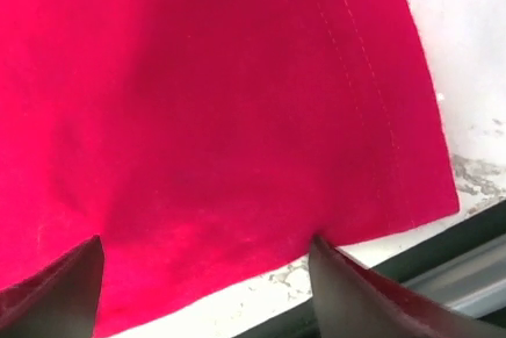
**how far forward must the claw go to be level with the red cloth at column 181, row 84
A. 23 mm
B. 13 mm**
A.

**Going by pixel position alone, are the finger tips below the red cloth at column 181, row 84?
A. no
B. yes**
B.

